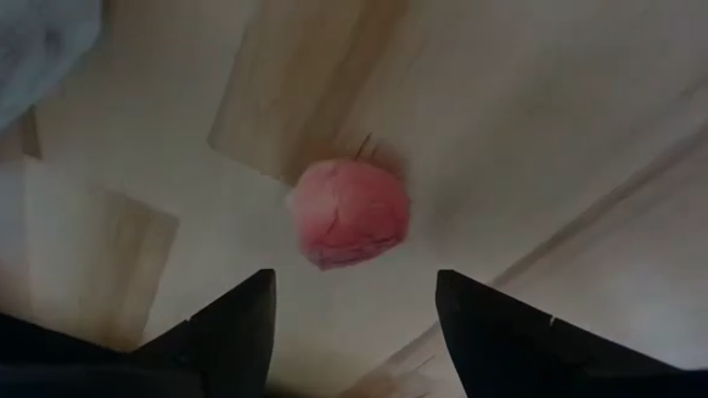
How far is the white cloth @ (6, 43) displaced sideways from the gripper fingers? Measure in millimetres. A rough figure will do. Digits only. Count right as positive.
-59
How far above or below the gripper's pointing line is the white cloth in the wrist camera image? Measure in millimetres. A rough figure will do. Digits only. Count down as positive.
-61
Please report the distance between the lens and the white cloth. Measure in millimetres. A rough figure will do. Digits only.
61
